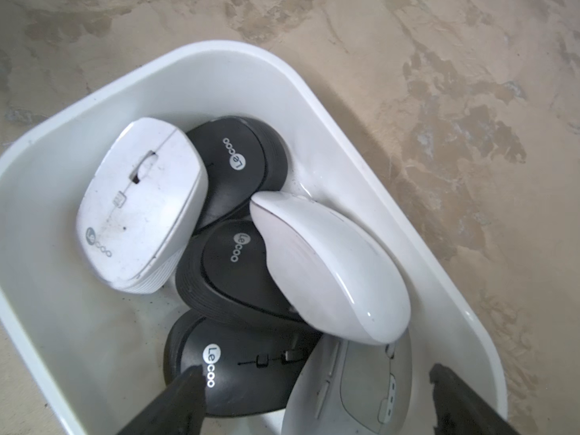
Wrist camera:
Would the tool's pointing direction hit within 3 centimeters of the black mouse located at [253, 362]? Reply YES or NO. NO
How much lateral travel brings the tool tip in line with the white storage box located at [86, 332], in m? It comes to 0.120 meters left.
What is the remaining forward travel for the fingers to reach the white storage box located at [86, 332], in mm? The white storage box located at [86, 332]: 38 millimeters.
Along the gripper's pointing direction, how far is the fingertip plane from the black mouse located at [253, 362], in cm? 4.3 centimeters or so.
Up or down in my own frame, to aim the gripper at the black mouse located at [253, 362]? You'd move down.
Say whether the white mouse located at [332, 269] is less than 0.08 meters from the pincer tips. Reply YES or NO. YES
